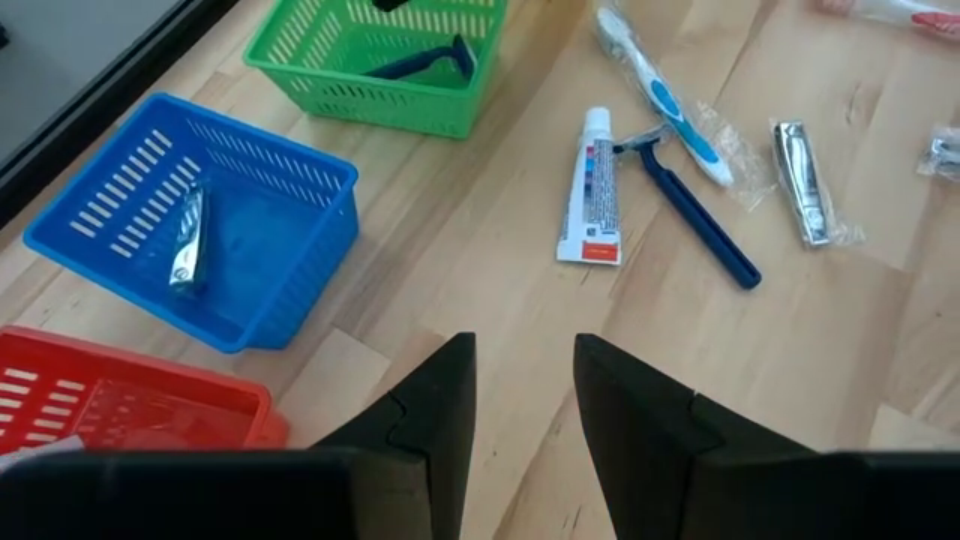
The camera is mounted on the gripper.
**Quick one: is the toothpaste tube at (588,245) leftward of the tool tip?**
No.

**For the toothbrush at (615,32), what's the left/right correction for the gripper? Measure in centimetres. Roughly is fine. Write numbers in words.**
Eight centimetres to the right.

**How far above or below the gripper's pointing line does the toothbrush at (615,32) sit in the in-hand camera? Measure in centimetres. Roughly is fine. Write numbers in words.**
Ten centimetres up.

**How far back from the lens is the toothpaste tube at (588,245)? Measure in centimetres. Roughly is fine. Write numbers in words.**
Twenty-eight centimetres.

